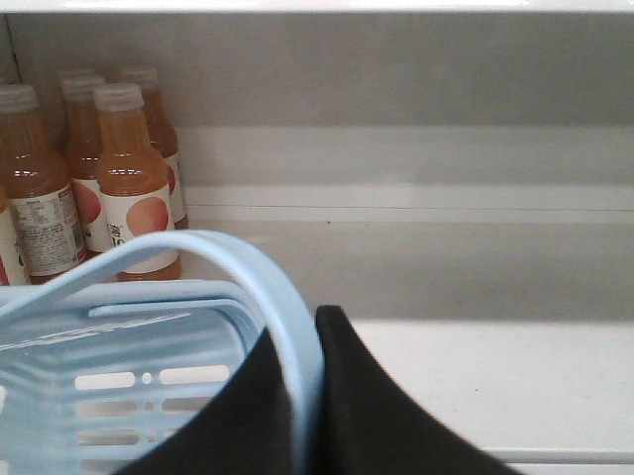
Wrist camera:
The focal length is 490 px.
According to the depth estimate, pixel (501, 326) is 45.3 centimetres from the camera.
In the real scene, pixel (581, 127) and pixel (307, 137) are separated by 32.7 centimetres, point to point.
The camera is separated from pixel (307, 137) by 61.1 centimetres.
